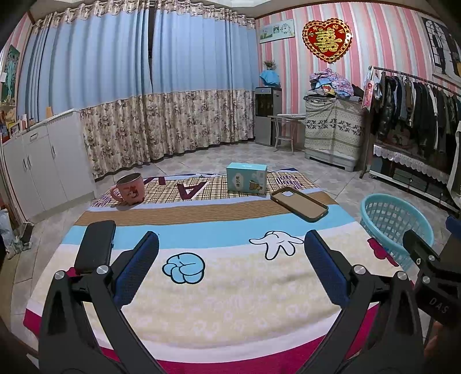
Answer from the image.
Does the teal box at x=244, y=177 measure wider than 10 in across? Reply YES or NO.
NO.

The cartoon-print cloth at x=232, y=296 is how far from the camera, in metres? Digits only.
0.212

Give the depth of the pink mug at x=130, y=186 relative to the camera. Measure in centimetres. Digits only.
42.0

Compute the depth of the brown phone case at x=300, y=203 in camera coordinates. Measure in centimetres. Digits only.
42.5

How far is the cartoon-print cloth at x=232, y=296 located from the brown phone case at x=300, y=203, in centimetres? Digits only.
29.5

